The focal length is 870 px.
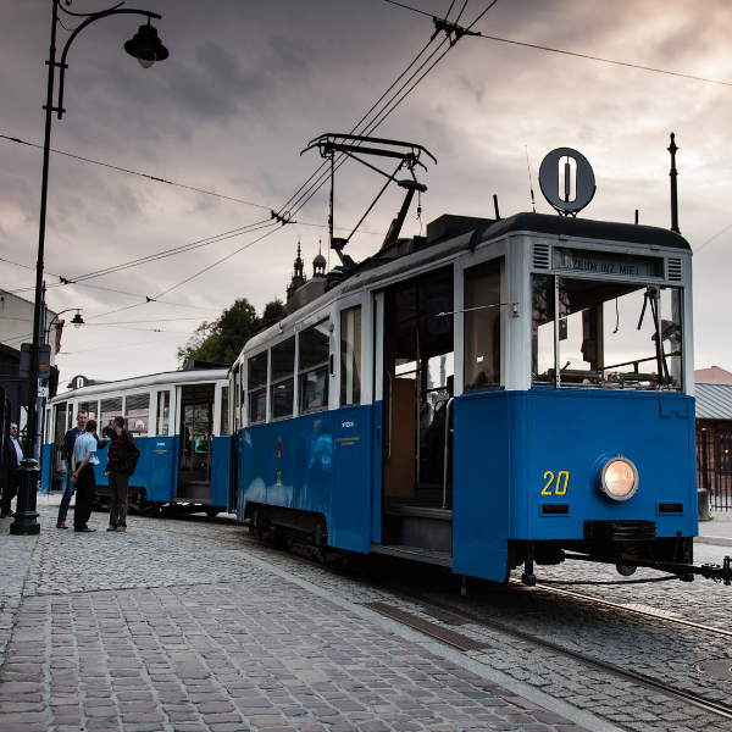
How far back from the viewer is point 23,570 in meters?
8.45

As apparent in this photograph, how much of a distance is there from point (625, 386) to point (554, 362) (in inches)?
23.6

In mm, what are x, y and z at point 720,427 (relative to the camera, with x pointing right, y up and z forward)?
(13156, -2287, 32188)

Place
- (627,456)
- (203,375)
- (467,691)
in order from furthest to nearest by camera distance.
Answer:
(203,375)
(627,456)
(467,691)

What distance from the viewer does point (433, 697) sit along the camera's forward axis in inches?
173

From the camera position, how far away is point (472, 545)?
6410 millimetres

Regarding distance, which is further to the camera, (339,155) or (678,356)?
(339,155)

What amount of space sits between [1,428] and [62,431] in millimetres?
8656

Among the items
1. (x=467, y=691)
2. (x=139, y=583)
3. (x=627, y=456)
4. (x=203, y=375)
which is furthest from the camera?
(x=203, y=375)

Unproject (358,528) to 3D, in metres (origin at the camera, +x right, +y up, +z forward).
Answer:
(-0.07, -1.51, 8.04)

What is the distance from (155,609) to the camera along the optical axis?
6543 millimetres

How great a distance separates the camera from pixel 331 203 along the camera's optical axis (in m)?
13.5

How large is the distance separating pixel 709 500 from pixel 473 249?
13.6 meters

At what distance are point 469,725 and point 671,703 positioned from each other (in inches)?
47.4

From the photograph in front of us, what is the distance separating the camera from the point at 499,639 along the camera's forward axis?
5852 millimetres

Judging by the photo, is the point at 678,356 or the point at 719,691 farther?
the point at 678,356

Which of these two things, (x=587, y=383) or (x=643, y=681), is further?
(x=587, y=383)

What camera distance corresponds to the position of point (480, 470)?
642cm

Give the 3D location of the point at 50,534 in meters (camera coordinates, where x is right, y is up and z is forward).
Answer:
(-4.55, -2.44, 12.51)

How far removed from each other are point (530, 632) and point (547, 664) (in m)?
0.97

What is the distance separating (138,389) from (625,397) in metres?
14.0

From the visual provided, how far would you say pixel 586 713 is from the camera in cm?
426

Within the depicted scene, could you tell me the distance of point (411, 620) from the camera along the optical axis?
642 centimetres
